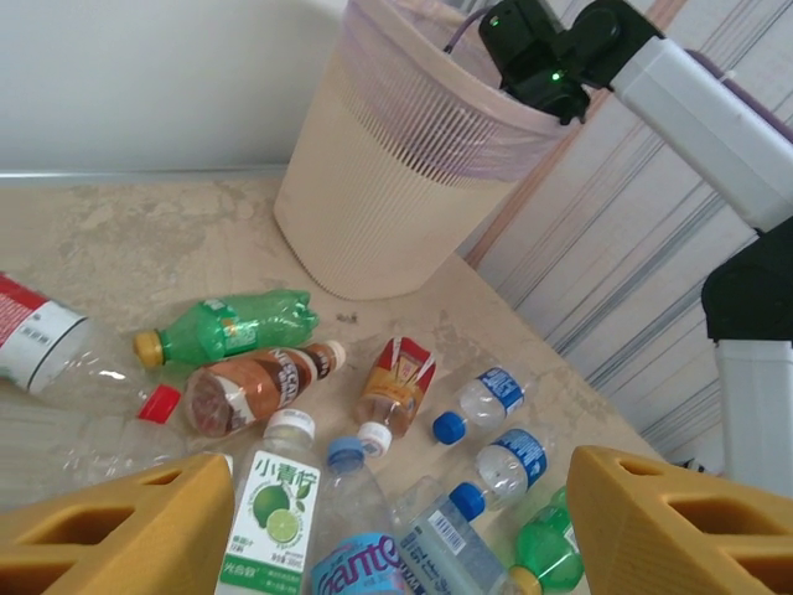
Panning which way, left or right, would bring the green bottle located at (232, 325) through the centre of the view before it exits?
Left.
Which has less clearance from the photo's bottom edge, the blue-capped bottle located at (513, 461) or the green bottle located at (232, 325)?
The blue-capped bottle.
If the picture were gradually cropped from its left side, which of the green bottle located at (232, 325) or the blue-capped bottle located at (513, 461) would survive longer?
The blue-capped bottle.
